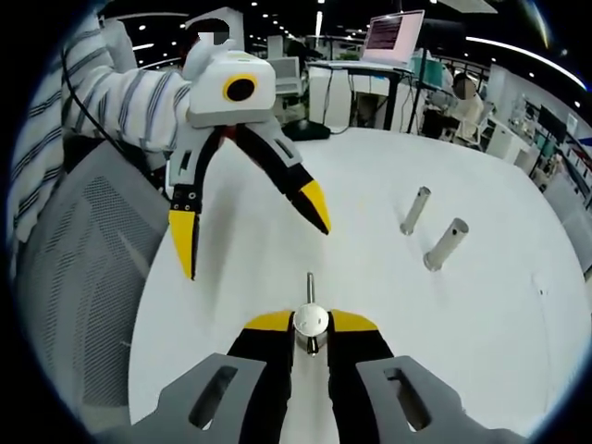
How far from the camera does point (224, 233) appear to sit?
217mm

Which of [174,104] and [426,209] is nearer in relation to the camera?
[174,104]

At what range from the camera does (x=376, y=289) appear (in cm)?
17.1

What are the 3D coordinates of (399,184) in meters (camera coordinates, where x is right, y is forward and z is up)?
(0.145, 0.279, 0.064)

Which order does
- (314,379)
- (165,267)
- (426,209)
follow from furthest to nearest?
(426,209) → (165,267) → (314,379)

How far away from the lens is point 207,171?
31.0 centimetres

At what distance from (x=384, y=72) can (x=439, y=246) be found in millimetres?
529

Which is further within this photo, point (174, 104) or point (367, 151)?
point (367, 151)

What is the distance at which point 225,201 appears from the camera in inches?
10.02

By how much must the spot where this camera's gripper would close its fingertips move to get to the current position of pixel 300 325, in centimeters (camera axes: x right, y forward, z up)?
(-0.8, -2.9, 0.8)

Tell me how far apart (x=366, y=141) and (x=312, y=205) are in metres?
0.30

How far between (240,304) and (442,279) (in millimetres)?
211

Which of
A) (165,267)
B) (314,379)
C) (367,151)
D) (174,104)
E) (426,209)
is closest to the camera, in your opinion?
(314,379)

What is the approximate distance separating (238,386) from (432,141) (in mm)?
593

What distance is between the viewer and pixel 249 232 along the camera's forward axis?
8.57 inches

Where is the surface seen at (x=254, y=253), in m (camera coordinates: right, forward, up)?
(-0.055, 0.199, -0.030)

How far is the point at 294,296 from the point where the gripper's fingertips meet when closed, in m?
0.05

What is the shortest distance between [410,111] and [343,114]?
0.66 metres

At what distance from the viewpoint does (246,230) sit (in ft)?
0.72

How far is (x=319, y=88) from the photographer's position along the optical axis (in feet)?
5.06

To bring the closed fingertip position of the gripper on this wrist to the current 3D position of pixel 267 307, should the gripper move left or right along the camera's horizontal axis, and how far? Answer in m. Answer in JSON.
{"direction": "left", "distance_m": 0.039}

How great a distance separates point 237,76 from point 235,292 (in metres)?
0.18

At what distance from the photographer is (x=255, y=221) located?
0.23 m

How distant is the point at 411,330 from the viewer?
140mm

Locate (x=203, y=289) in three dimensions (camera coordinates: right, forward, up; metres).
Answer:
(-0.103, 0.169, -0.064)

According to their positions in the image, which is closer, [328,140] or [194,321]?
[194,321]

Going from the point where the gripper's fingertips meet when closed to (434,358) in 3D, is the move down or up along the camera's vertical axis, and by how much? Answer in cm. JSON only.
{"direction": "down", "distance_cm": 5.9}
